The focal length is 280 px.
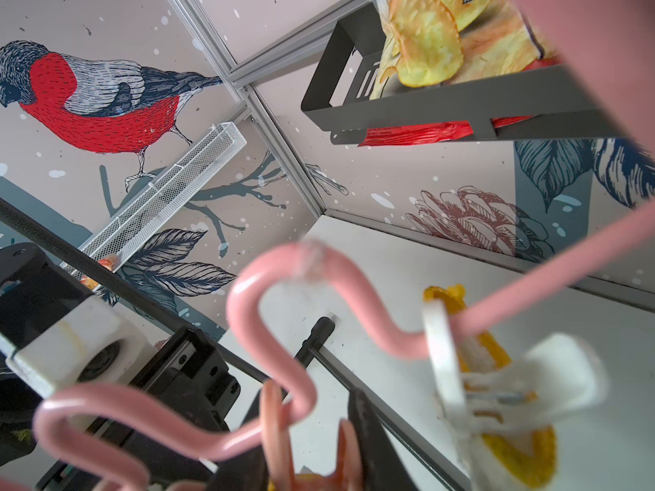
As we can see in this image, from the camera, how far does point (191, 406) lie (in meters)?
0.150

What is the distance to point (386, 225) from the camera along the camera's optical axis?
71.2cm

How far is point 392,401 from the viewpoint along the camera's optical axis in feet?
1.459

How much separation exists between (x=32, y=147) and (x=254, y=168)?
44.6 centimetres

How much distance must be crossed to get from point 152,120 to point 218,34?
23.0 cm

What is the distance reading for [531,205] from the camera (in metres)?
0.445

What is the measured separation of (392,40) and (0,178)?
685 mm

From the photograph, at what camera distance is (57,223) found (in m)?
0.519

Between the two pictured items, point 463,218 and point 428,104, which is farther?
point 463,218

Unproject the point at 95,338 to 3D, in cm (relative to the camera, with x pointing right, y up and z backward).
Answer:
(-9.0, -3.3, -10.1)

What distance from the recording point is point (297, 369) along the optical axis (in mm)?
76

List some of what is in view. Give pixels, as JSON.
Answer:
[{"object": "pink arched plastic hanger", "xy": [243, 307]}]

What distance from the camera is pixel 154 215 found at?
23.03 inches

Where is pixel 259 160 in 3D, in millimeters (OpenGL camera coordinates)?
(-192, 223, -756)

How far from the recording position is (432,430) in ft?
1.309

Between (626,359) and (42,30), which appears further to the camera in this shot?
(42,30)

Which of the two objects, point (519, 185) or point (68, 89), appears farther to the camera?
point (68, 89)

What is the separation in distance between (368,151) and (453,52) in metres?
0.397
